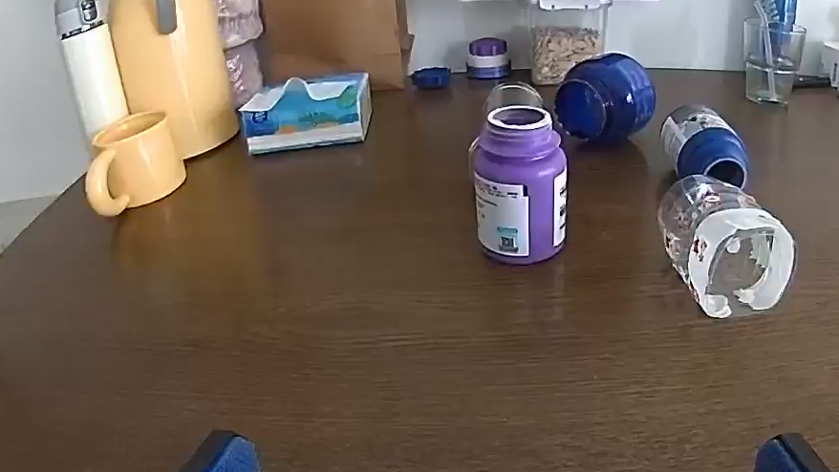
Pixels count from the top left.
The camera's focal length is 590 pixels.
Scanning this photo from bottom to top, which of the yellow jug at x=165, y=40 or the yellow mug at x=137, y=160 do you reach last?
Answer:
The yellow jug.
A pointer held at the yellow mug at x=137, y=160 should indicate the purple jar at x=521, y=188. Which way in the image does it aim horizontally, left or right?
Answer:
Right.
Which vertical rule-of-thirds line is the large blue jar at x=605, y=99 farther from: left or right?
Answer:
Left.
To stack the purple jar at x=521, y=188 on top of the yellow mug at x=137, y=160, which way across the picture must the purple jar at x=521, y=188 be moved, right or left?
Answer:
Left.
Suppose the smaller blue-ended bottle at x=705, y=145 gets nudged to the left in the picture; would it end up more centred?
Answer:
Yes.
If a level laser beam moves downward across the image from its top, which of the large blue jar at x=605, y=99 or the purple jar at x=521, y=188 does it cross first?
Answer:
The large blue jar.
